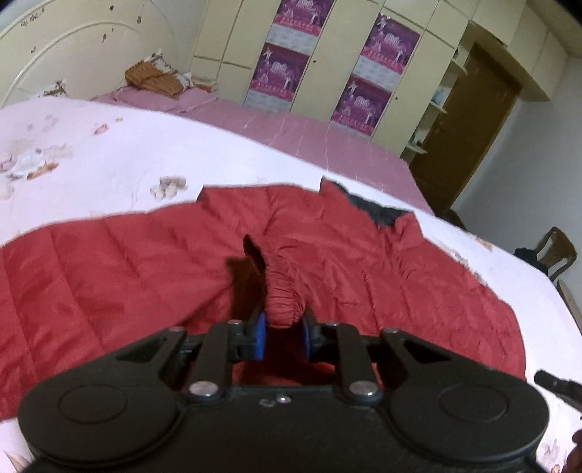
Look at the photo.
Let me know the depth of the surface at (251,85). (Unit: feet)
about 6.6 ft
does the surface at (218,25) sit further than 9 ft away from the lens
Reply YES or NO.
NO
Give me the depth of the surface at (505,186). (Unit: feet)
about 7.3 ft
I'm wondering how far the surface at (488,214) is from the surface at (505,186). (Unit: feet)
about 1.3 ft
Length of the straight line joining the surface at (489,216) and the surface at (251,85)? (Unit: feet)
about 9.3 ft
